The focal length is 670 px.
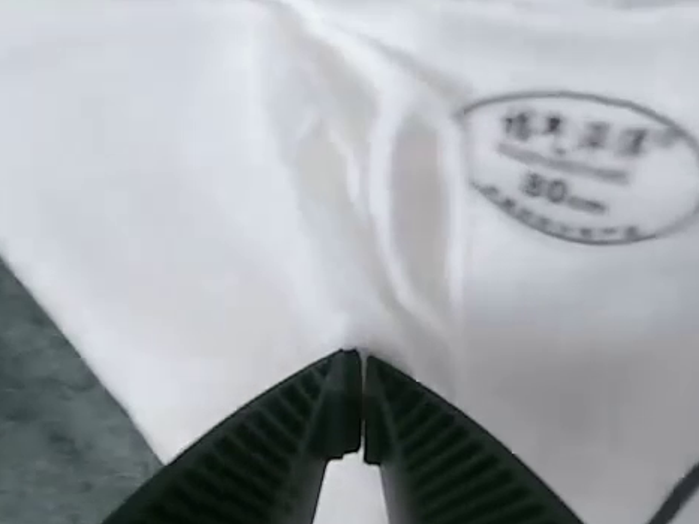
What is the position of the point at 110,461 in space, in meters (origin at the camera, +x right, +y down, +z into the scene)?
(-0.058, 0.049, 0.172)

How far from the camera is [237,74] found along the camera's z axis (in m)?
0.110

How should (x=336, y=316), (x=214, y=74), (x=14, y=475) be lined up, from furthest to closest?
(x=14, y=475) > (x=336, y=316) > (x=214, y=74)

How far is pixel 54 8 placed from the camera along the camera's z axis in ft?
0.357

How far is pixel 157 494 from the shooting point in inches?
3.67

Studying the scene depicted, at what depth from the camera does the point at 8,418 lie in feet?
0.554

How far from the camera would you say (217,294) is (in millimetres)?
134

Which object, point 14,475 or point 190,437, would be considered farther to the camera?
point 14,475

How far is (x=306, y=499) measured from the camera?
4.06 inches

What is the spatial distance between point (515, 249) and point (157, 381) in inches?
3.28

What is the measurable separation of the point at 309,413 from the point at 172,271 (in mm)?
41

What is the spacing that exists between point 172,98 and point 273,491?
2.54 inches

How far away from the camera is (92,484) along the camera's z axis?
6.97 inches

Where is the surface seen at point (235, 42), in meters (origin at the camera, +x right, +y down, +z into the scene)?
(-0.018, -0.034, 0.108)

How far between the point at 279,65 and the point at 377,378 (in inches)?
2.23

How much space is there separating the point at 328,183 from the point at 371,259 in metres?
0.017

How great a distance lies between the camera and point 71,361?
0.155 metres

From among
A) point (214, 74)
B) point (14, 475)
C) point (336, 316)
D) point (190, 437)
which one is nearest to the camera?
point (214, 74)

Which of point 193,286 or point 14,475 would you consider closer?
point 193,286

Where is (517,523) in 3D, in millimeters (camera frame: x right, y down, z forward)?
(22, 34, 87)

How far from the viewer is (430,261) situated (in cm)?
12.2

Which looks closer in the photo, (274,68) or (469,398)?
(274,68)
